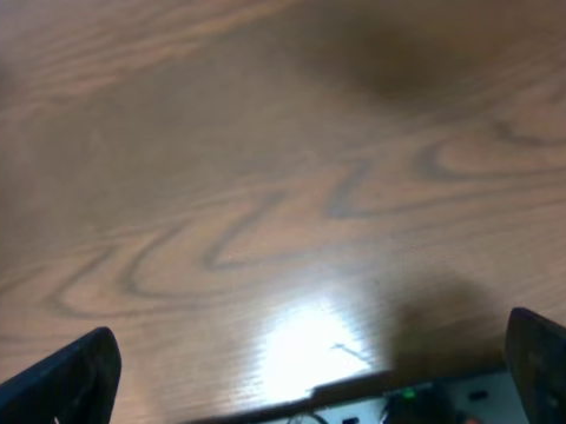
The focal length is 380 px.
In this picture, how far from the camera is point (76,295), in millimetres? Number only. 435
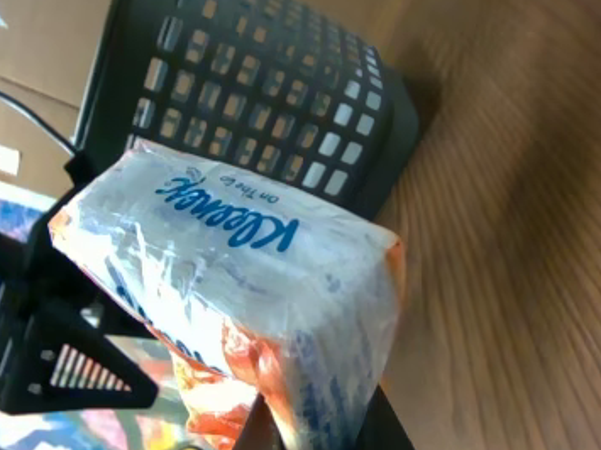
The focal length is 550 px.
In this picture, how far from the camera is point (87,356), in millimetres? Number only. 302
